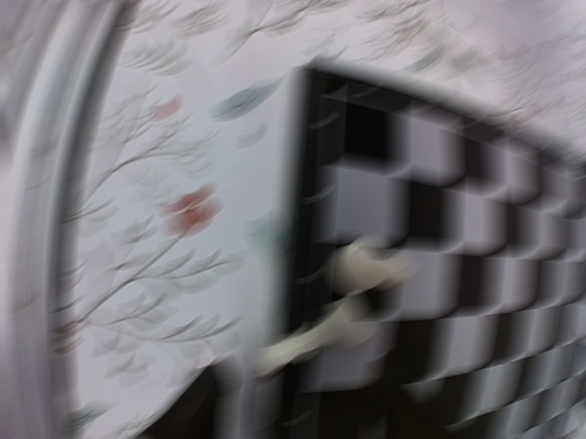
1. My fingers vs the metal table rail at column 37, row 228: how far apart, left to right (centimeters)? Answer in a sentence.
The sideways correction needed to align the end effector with the metal table rail at column 37, row 228 is 12.2 centimeters to the left.
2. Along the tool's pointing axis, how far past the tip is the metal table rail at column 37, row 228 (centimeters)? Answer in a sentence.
The along-axis distance from the fingertips to the metal table rail at column 37, row 228 works out to 3.7 centimeters.
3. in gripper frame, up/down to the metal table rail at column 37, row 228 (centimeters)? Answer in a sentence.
In the gripper frame, the vertical correction needed to align with the metal table rail at column 37, row 228 is 3.5 centimeters up.
